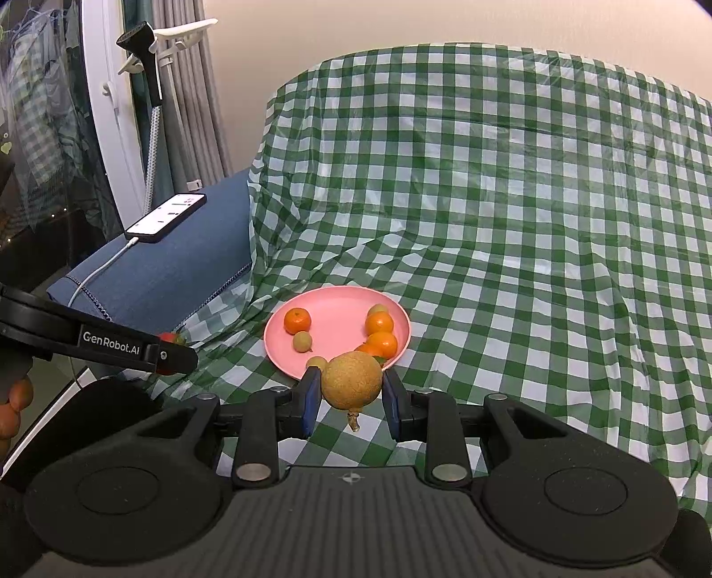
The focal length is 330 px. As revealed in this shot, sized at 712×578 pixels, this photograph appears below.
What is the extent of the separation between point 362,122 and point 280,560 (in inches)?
30.72

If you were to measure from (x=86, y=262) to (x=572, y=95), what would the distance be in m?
0.958

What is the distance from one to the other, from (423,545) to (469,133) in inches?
28.74

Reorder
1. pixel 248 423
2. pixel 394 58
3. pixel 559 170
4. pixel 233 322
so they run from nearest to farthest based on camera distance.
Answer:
pixel 248 423, pixel 233 322, pixel 559 170, pixel 394 58

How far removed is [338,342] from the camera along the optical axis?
0.449 meters

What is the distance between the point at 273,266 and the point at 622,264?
673 mm

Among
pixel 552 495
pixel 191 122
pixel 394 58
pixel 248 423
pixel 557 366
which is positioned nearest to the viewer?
pixel 552 495

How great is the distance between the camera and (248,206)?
1.906ft

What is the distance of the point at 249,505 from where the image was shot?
0.047 meters

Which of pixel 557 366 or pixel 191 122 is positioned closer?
pixel 557 366

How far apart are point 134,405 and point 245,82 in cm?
104.2

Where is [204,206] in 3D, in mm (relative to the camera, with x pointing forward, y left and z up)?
(527, 260, 161)

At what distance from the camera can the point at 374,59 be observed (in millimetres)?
634

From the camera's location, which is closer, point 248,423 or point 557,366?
point 248,423

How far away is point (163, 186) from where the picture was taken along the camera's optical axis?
0.863 meters

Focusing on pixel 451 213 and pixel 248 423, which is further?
pixel 451 213

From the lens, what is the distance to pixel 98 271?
1.149ft

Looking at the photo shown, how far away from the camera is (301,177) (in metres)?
0.695

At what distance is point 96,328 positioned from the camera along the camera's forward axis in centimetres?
10.9

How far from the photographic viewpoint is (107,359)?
0.112m

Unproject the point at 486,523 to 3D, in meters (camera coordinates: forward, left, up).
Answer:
(0.043, -0.022, -0.037)

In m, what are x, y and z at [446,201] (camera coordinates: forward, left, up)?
(0.653, -0.194, 0.200)

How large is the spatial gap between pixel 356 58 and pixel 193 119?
23.01 inches
